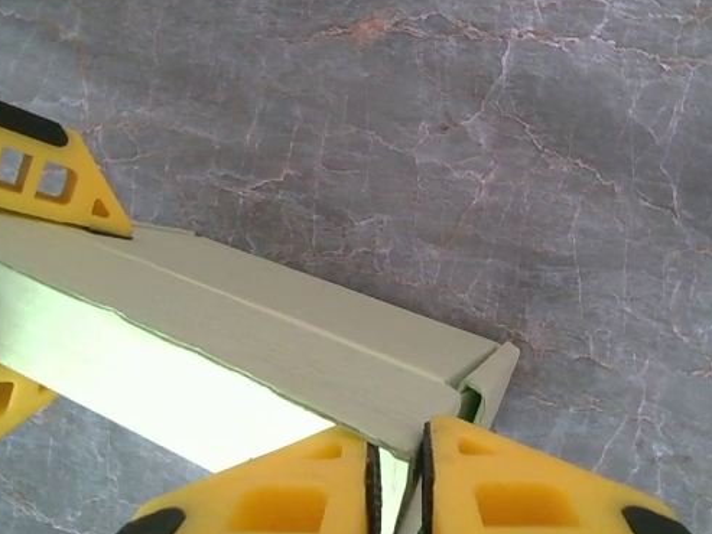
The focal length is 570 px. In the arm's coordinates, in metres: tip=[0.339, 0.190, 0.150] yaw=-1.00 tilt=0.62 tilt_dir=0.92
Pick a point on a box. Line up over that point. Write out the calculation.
Box: pixel (221, 339)
Spot straight below the gripper: (402, 445)
Offset right in the image: about -0.033 m
Offset up in the image: about 0.017 m
Image right, in the arm's axes = (cos(yaw), sin(yaw)) = (cos(-1.00), sin(-1.00)) = (0.540, -0.841)
Image up, in the arm's axes = (-sin(yaw), cos(yaw)) = (0.841, 0.540)
Move = offset right * image right + offset up * image up = -0.033 * (0.540, -0.841) + 0.017 * (0.841, 0.540) = (-0.004, 0.037) m
New position = tip + move = (0.339, 0.190) + (-0.004, 0.037) = (0.335, 0.227) m
Distance to move = sqrt((-0.004)^2 + 0.037^2) = 0.037 m
Lined up already (within 0.02 m)? 0.037 >= 0.02, so no
